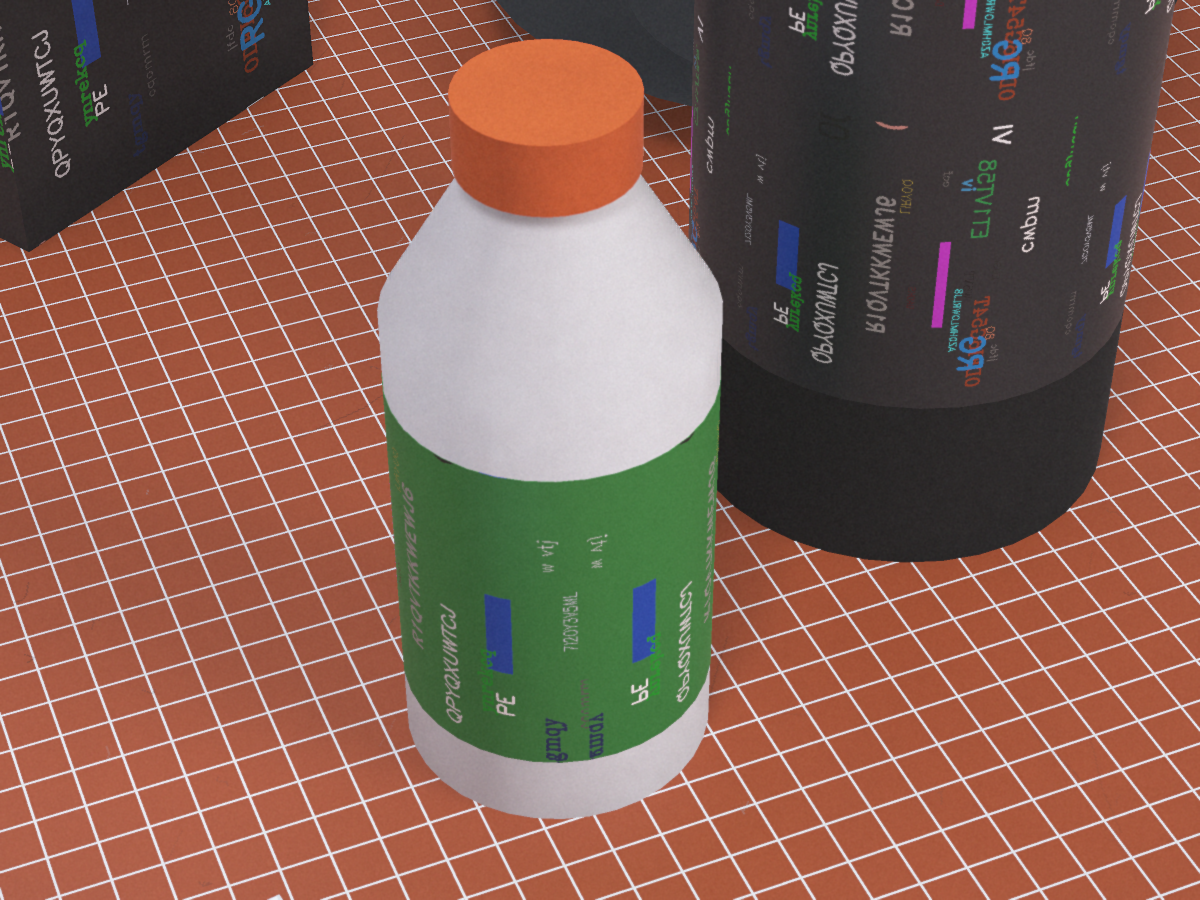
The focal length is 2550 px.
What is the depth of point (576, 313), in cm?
39.3
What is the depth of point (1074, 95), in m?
0.442
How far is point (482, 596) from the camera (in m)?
0.424
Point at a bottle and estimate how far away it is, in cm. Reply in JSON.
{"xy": [552, 447], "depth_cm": 40.0}
